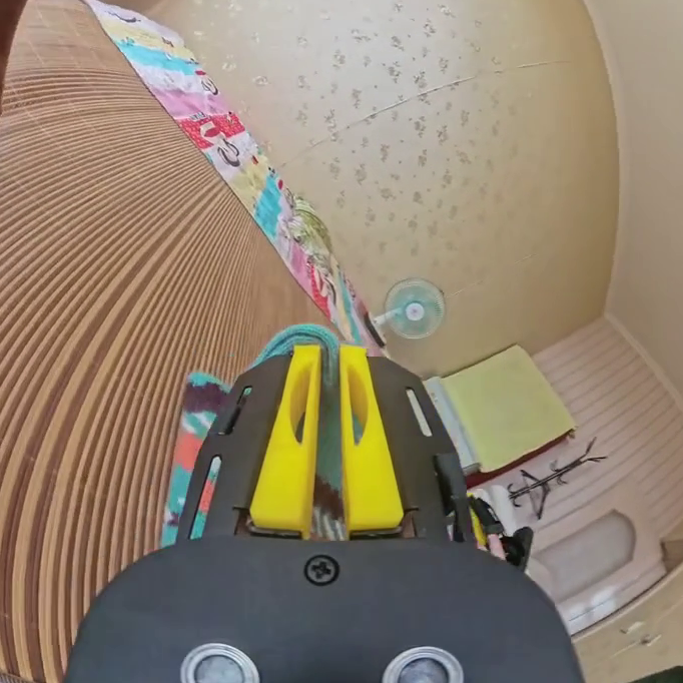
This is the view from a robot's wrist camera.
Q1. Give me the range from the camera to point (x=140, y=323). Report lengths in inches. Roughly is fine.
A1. 13 in

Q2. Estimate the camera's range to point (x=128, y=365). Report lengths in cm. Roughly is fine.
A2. 30 cm

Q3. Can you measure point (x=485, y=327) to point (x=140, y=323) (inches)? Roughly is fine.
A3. 125 in

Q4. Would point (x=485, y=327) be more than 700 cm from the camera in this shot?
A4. No

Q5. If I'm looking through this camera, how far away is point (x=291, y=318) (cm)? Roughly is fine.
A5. 89 cm

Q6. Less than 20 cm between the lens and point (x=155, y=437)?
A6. No

